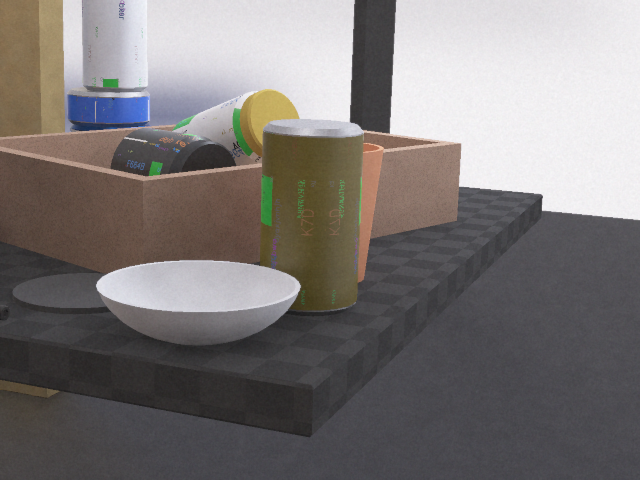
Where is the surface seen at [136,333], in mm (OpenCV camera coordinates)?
(-111, 57, 647)

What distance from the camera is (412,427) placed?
245.0 centimetres

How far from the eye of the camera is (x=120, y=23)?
1074 millimetres

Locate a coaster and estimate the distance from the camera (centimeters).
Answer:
(62, 294), 71.2 centimeters

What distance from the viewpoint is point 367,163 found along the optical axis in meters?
0.756

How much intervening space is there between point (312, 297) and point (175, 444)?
5.575 ft

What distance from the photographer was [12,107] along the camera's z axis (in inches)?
95.52

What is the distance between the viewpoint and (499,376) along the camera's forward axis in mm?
2815

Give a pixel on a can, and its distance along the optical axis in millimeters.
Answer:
(313, 210), 677 millimeters

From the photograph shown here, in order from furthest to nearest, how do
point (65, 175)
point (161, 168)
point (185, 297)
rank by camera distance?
point (161, 168) > point (65, 175) > point (185, 297)

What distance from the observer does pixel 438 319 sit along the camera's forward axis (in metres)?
3.317

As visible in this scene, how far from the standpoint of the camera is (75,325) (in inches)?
25.94

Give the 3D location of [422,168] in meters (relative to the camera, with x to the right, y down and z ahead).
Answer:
(0.094, -0.065, 0.977)

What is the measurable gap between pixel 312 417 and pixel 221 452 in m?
1.755

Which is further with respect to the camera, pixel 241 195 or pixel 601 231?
pixel 601 231

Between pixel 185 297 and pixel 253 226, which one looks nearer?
pixel 185 297

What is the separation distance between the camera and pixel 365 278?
2.619 ft

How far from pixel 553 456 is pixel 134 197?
5.781 feet

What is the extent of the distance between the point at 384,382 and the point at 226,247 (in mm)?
1977
